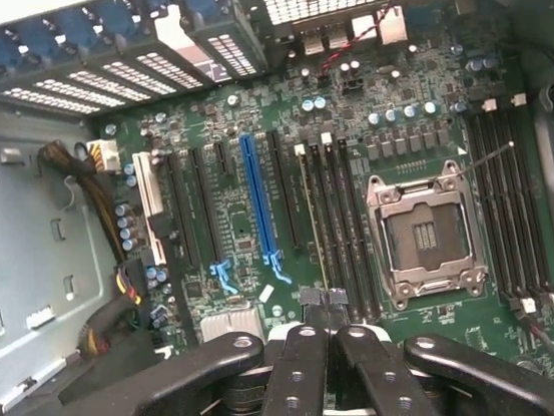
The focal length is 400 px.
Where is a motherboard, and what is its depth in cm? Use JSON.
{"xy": [378, 175], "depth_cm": 29.9}
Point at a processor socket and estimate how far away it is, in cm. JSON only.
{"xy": [425, 233], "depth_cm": 29.5}
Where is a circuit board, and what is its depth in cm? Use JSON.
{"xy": [356, 104], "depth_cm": 29.9}
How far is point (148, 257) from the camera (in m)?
0.31
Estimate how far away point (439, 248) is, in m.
0.29
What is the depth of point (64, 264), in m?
0.26
